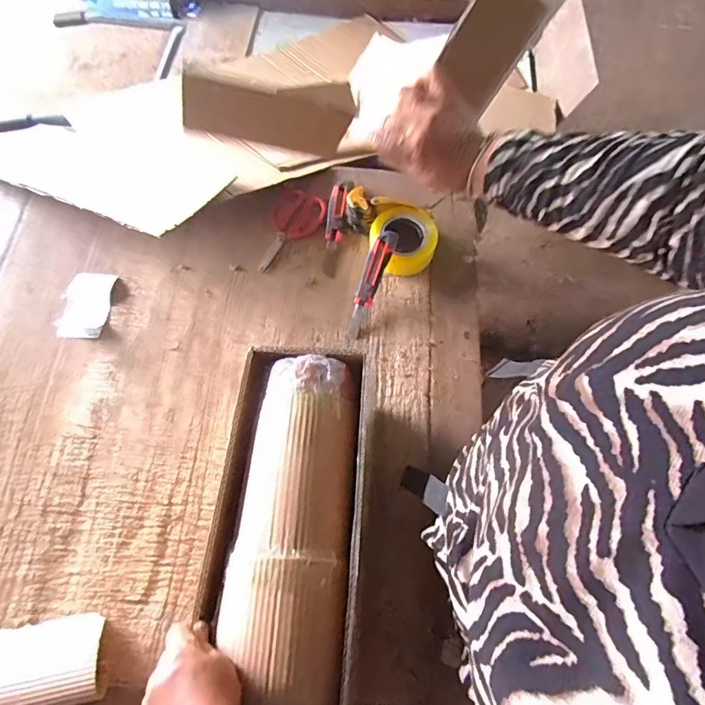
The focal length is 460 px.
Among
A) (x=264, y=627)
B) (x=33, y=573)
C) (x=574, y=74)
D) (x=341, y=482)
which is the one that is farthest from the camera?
(x=574, y=74)

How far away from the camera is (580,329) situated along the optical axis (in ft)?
4.36

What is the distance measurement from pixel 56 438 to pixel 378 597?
0.56 meters

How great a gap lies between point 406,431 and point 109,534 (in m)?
0.48

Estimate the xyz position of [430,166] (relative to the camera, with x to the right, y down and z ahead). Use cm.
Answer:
(7.8, -18.6, 46.3)

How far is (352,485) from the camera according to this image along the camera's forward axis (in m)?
0.52

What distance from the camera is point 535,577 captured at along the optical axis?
214 millimetres

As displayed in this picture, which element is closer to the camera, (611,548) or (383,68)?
(611,548)

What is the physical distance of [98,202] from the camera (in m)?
0.80

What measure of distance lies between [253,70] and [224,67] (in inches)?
3.06

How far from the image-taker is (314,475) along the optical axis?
49.9 cm

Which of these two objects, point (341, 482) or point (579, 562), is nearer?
point (579, 562)

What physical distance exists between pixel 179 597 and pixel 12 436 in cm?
37.7

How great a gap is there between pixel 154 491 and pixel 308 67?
1.20 metres

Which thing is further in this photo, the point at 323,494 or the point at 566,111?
the point at 566,111

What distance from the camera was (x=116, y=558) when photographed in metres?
0.69

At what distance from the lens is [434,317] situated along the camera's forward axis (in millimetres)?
834

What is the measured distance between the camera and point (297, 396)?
530 millimetres

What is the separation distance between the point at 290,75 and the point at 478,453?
1274 mm

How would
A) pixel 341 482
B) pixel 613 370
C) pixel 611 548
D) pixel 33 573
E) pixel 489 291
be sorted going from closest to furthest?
pixel 611 548, pixel 613 370, pixel 341 482, pixel 33 573, pixel 489 291

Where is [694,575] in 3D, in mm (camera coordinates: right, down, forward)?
(120, 78, 162)

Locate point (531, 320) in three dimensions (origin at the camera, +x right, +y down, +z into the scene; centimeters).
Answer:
(52.8, -9.4, 136.2)

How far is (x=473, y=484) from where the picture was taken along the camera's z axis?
365mm
